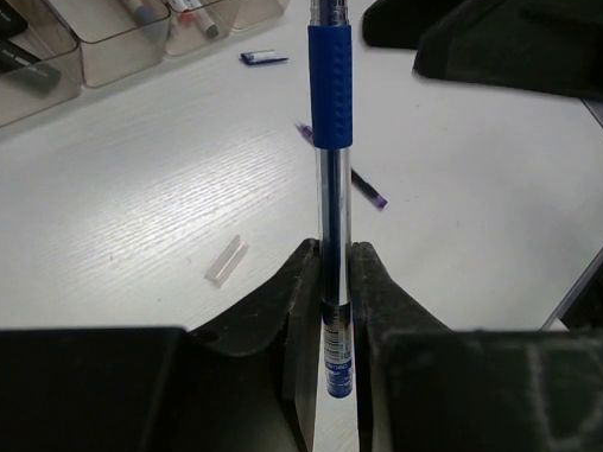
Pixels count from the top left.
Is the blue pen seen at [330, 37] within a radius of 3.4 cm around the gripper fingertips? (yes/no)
No.
